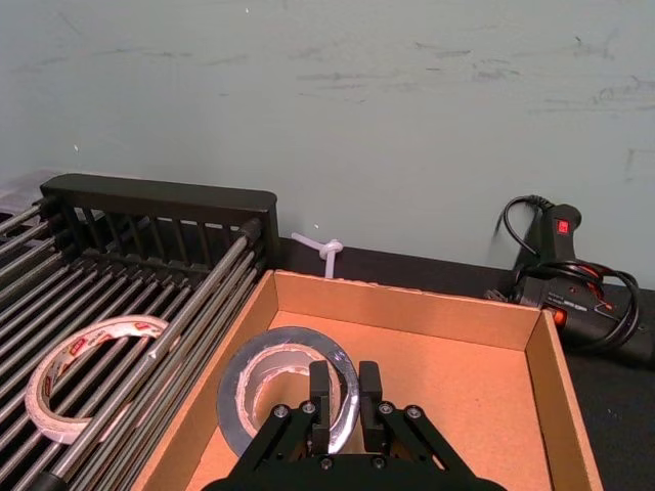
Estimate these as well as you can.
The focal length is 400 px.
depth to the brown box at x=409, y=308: 11.5 in
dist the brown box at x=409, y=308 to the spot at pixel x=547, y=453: 4.6 in
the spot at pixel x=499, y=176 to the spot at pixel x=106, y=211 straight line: 13.1 in
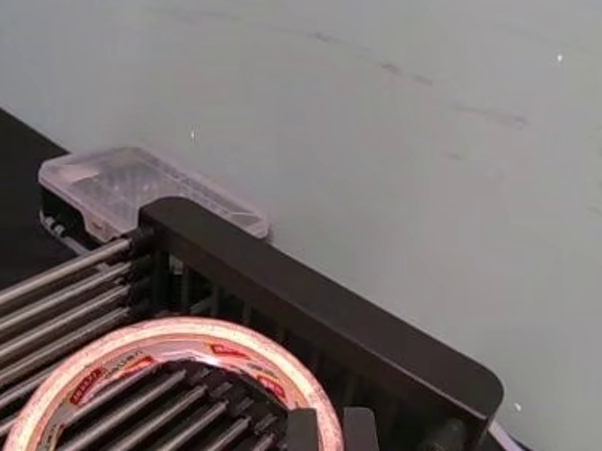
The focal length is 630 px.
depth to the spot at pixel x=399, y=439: 11.5 in
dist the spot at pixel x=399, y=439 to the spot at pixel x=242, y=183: 9.1 in
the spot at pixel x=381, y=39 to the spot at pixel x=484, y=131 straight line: 3.1 in
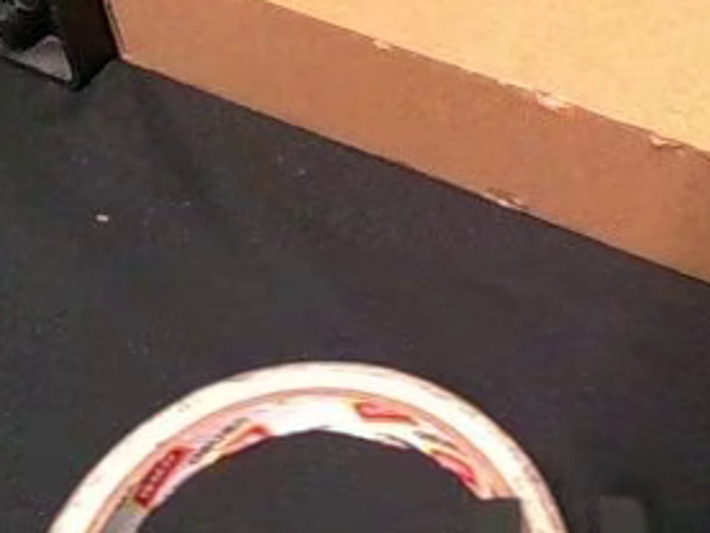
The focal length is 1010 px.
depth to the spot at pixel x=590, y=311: 8.6 in
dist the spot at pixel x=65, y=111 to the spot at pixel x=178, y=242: 2.3 in
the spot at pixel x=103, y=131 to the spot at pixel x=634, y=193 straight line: 5.4 in
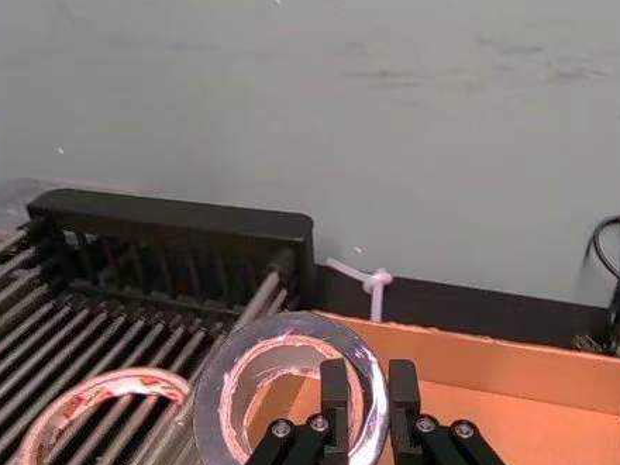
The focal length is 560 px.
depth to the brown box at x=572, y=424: 11.9 in
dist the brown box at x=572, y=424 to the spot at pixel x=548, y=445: 0.9 in
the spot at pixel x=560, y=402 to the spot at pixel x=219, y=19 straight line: 13.4 in
